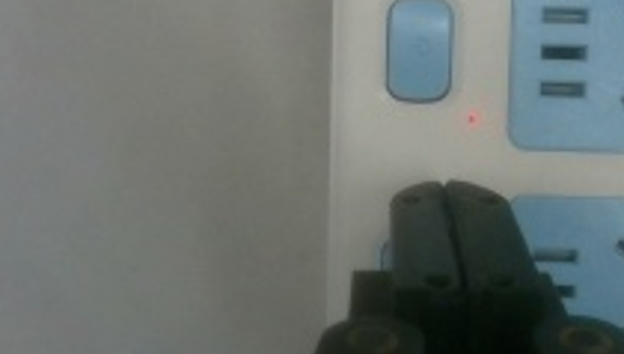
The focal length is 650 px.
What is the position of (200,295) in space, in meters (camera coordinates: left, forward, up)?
(0.025, 0.150, -0.027)

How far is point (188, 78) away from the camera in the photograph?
149 mm

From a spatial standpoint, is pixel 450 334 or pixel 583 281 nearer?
pixel 450 334

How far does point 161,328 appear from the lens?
15.2 centimetres

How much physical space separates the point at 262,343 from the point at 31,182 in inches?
2.52

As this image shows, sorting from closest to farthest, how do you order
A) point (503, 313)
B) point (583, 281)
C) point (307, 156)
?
point (503, 313) → point (583, 281) → point (307, 156)

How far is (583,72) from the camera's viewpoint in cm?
10.8

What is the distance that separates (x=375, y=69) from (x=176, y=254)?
0.066 meters

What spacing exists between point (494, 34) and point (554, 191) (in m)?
0.030

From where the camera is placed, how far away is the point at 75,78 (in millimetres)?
152

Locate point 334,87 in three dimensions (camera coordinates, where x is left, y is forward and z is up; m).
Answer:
(-0.004, 0.116, 0.016)

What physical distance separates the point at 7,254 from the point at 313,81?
8.1 cm

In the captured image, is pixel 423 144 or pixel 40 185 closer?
pixel 423 144

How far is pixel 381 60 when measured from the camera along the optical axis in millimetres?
114

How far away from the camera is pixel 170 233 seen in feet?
0.494

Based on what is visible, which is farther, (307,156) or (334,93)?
(307,156)

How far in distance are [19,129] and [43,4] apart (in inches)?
1.12

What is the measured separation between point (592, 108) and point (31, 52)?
4.77 inches

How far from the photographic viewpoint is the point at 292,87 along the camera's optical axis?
14.6 cm

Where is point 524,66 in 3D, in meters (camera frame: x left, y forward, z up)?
(-0.037, 0.110, 0.019)

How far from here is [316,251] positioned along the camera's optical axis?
0.146 meters

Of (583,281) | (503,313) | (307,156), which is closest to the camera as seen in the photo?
(503,313)

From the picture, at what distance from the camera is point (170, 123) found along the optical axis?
0.149 metres
